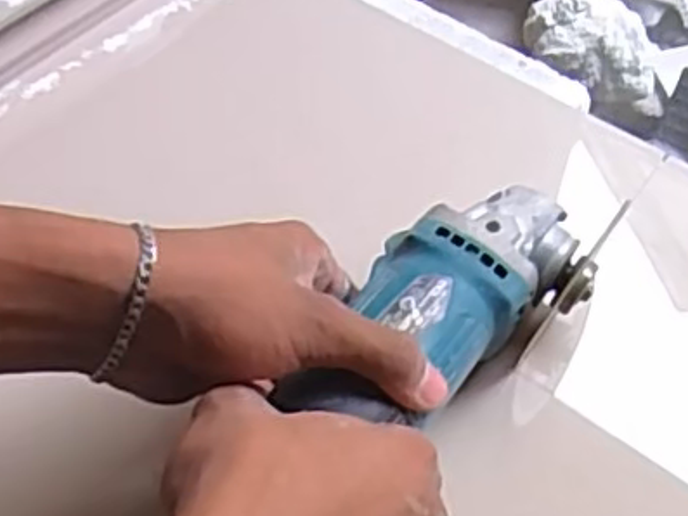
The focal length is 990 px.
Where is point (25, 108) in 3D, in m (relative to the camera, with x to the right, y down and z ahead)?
(-0.204, -0.098, 0.668)

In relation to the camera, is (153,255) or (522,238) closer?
(153,255)

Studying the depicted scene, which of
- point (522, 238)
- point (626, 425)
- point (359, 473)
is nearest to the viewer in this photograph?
point (359, 473)

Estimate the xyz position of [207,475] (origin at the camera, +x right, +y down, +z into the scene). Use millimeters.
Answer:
(-43, 70, 336)

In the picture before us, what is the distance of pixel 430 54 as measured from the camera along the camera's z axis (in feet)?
2.121

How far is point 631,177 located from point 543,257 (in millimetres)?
158

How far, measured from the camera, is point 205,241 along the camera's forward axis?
0.396 meters

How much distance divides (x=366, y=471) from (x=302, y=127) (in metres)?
0.364

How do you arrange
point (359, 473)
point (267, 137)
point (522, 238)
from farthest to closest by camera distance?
point (267, 137) → point (522, 238) → point (359, 473)

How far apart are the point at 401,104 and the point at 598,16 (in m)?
0.231

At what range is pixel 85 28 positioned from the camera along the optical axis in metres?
0.693

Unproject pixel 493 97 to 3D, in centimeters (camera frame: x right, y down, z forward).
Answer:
(9.6, -10.4, 63.0)

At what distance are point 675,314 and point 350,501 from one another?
12.34 inches

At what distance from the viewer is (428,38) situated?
0.648 m

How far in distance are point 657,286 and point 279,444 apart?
12.52 inches

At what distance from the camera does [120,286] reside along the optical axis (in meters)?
0.366

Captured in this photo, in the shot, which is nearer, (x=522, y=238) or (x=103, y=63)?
(x=522, y=238)

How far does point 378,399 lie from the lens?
1.341 feet

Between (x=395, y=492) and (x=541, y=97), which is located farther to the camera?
(x=541, y=97)

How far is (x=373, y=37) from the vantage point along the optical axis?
2.166ft

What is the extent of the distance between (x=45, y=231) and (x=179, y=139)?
328mm

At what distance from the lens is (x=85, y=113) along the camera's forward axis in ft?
2.241

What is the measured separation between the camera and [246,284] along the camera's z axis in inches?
15.01
